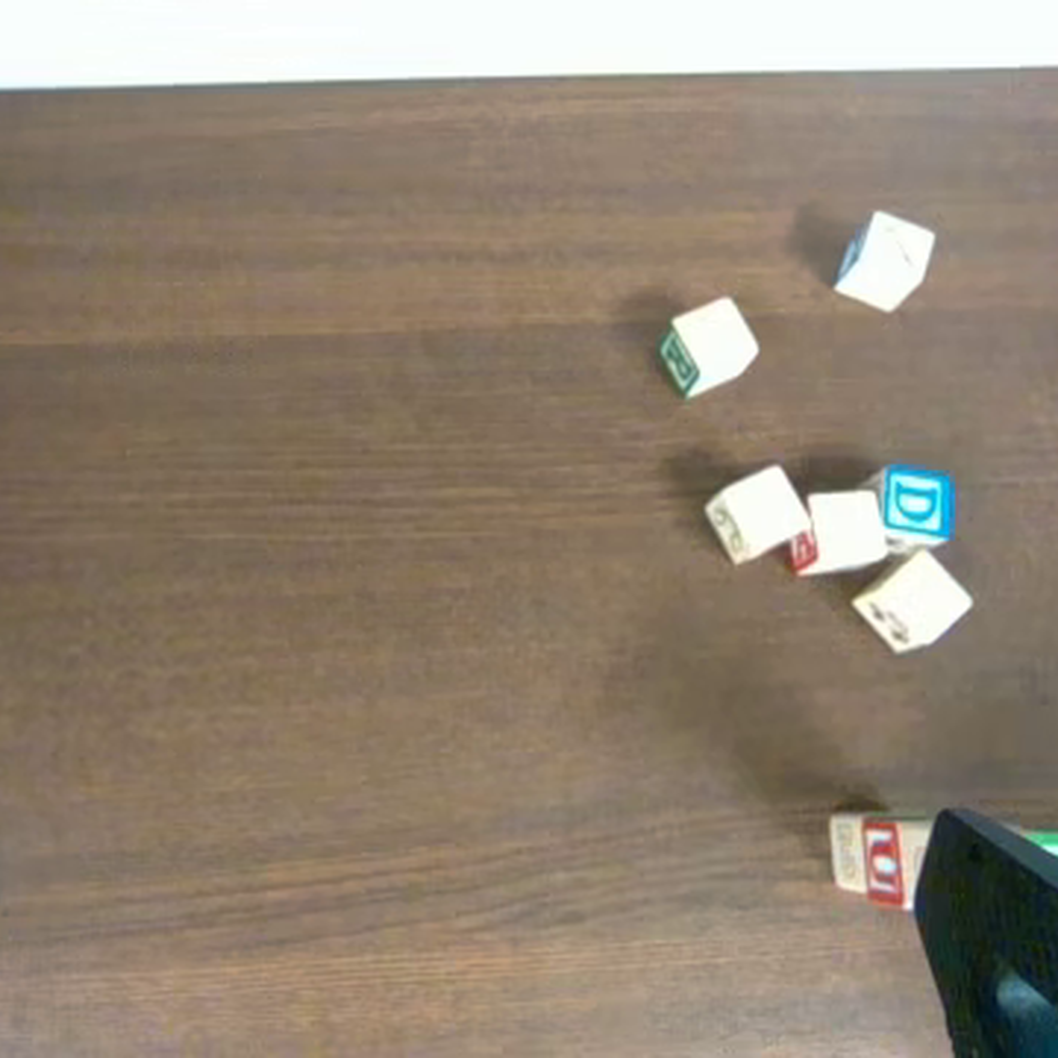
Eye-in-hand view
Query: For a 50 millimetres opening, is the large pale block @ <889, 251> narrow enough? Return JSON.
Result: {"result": true}
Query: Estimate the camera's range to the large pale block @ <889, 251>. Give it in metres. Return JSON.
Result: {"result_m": 0.454}
